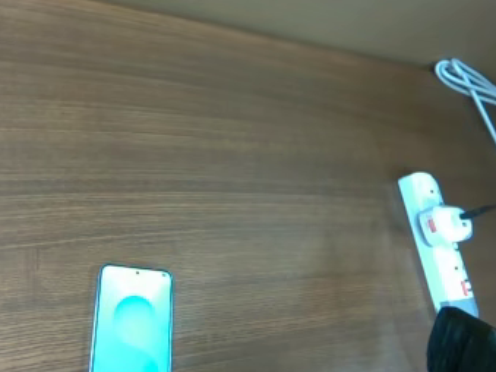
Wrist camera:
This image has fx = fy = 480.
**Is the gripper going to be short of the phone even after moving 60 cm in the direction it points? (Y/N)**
N

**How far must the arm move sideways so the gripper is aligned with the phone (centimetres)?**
6.3 cm left

